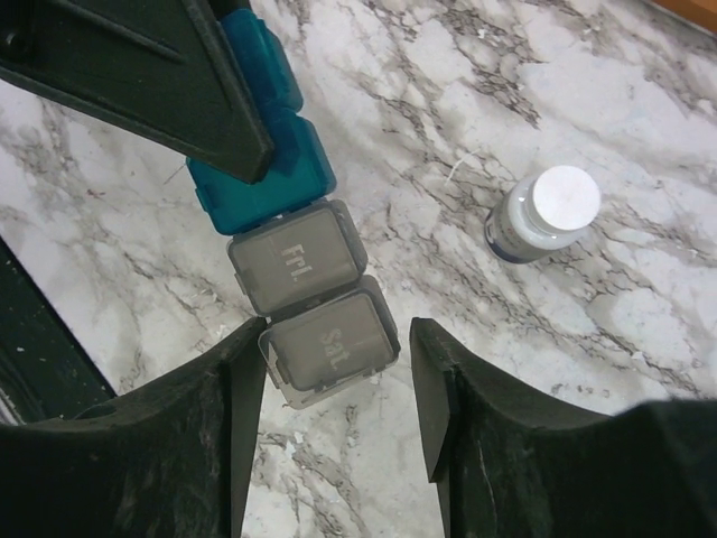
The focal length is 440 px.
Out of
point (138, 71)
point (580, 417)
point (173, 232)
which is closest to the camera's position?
point (580, 417)

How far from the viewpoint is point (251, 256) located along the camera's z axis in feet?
0.454

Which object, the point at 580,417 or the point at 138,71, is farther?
the point at 138,71

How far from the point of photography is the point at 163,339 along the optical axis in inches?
12.79

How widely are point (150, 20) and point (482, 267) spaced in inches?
10.53

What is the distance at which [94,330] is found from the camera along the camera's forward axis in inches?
12.84

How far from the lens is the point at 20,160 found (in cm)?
34.6

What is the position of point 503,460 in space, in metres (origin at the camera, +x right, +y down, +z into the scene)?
(0.020, 0.026, 0.061)

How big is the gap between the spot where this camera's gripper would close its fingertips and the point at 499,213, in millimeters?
181

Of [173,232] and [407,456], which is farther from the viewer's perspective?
[173,232]

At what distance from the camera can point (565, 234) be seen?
0.258m

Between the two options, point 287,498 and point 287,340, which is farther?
point 287,498

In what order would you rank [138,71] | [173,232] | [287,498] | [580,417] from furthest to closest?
[173,232], [287,498], [138,71], [580,417]

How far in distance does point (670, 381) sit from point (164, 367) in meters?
0.370

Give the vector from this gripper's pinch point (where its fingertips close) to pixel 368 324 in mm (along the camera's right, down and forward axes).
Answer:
(9, -1, -8)

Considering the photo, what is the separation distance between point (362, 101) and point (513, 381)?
30.5 centimetres

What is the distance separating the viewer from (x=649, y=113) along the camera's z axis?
0.346 metres

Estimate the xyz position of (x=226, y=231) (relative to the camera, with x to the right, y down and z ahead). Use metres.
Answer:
(-0.043, -0.013, 0.140)

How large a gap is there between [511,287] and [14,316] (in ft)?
1.227

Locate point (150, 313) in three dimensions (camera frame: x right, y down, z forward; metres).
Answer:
(-0.157, 0.031, 0.328)

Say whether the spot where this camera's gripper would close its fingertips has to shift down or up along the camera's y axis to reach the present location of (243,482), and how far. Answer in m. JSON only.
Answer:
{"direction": "down", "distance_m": 0.036}

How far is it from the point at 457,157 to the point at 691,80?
20.2 cm

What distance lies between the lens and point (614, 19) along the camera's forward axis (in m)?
0.358

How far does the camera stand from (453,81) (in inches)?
13.84

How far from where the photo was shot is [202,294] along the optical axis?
329mm

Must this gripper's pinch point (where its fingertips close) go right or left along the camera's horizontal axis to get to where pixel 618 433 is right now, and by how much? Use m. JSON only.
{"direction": "right", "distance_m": 0.031}

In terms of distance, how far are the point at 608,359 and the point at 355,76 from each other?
29.0 cm
